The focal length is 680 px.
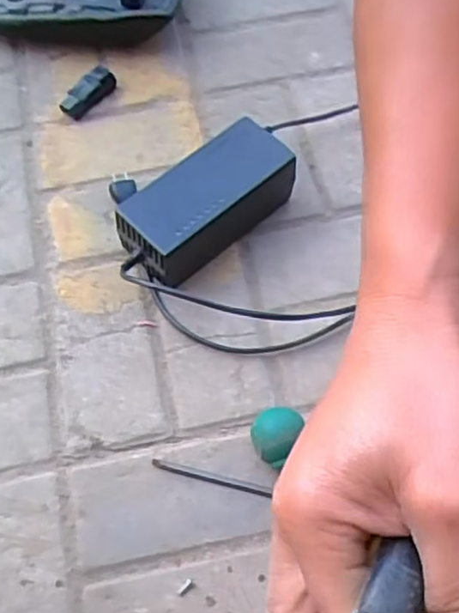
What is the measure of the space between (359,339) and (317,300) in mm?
412

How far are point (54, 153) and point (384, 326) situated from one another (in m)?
0.591

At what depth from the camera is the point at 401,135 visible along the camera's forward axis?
25.0cm

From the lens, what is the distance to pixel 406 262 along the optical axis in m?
0.233

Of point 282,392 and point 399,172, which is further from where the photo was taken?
point 282,392

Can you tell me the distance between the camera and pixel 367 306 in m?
0.237

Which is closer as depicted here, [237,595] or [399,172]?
[399,172]

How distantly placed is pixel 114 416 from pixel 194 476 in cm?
9.0

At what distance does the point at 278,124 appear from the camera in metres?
0.736

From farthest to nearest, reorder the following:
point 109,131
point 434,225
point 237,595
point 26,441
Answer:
point 109,131 > point 26,441 > point 237,595 > point 434,225

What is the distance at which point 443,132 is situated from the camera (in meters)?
0.247

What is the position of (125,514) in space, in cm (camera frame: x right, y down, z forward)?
(-8.6, 17.2, 54.9)

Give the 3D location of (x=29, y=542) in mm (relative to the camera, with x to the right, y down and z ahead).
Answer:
(-163, 192, 539)

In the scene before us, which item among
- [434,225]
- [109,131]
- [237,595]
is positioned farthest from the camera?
[109,131]

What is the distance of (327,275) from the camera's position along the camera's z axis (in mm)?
657

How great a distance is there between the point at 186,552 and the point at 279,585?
31.7 cm

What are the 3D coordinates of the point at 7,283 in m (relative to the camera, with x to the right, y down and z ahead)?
(-0.219, -0.022, 0.665)

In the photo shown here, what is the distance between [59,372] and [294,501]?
44.2 cm

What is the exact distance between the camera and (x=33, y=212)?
71.3cm

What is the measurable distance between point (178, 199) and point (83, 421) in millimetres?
216

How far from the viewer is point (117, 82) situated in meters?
0.780

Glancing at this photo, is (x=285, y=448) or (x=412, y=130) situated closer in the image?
(x=412, y=130)

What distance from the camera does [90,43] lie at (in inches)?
31.56
